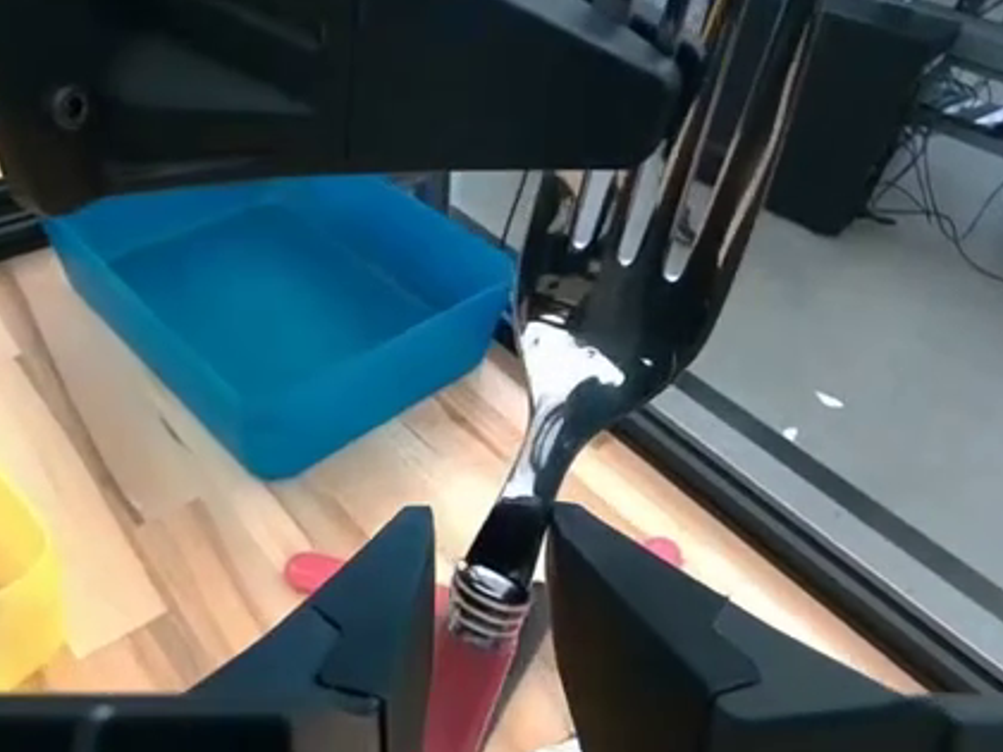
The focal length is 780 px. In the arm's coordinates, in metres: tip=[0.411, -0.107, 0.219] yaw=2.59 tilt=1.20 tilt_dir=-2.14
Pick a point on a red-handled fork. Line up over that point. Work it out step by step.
Red-handled fork: pixel (555, 421)
Going straight down, the gripper lands at: (499, 532)
Error right in the picture ~ 0.007 m
Error up in the picture ~ 0.011 m
Picture right, in the arm's axes = (cos(yaw), sin(yaw)) = (cos(2.59), sin(2.59)) = (-0.852, 0.524)
Picture up, in the arm's axes = (-sin(yaw), cos(yaw)) = (-0.524, -0.852)
Move = error right * picture right + error up * picture up = 0.007 * (-0.852, 0.524) + 0.011 * (-0.524, -0.852) = (-0.012, -0.006) m
Target = tip + move = (0.411, -0.107) + (-0.012, -0.006) = (0.399, -0.113) m
Distance to move = sqrt((-0.012)**2 + (-0.006)**2) = 0.013 m
Lined up before moving (within 0.02 m)? 0.013 < 0.02, so yes
